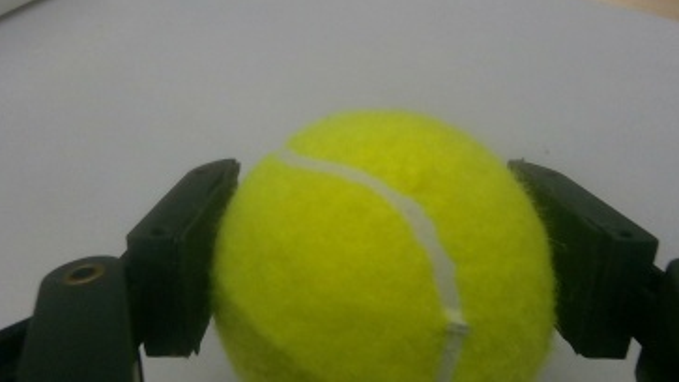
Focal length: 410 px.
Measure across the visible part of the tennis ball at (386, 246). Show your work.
Actual size ≈ 6.0 cm
Opposite edges: (217, 246), (547, 246)
Apparent size = 547 - 217 = 330 px
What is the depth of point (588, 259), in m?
0.07
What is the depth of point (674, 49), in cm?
19.7
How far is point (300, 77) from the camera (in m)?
0.20
